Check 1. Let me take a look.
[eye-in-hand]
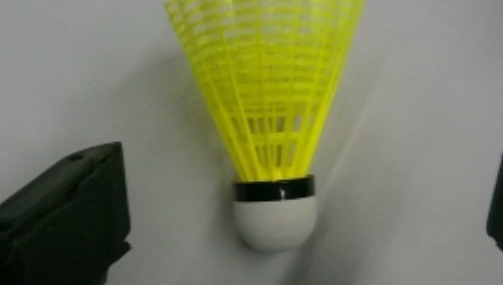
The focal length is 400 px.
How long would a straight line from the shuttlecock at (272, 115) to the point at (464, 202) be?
around 3.4 inches
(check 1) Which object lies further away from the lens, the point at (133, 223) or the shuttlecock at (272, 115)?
the point at (133, 223)
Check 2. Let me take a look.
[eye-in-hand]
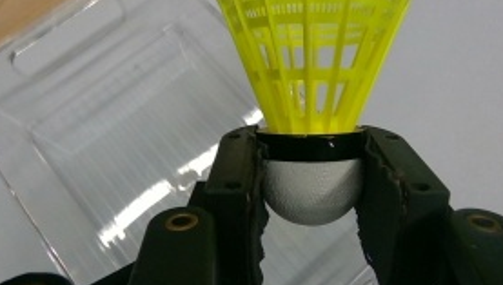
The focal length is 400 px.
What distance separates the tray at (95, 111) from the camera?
around 12.6 inches
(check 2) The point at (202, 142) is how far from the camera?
around 11.9 inches
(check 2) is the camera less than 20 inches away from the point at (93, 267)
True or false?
true
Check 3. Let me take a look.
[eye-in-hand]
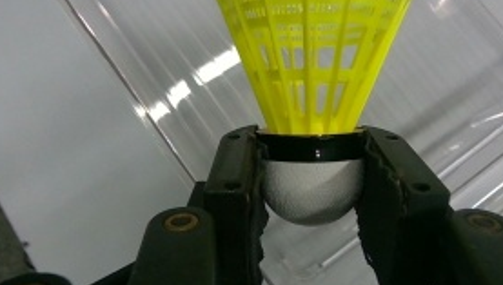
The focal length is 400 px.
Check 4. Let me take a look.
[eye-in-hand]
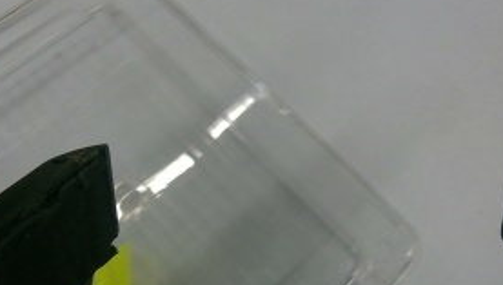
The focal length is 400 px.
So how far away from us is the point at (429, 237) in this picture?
around 8.9 inches
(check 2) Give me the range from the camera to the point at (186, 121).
around 12.2 inches
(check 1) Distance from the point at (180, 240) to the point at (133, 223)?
around 0.7 inches
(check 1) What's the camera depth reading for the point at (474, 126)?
around 6.2 inches
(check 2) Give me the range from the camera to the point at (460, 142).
around 11.4 inches
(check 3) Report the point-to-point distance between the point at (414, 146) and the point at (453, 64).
around 1.8 inches
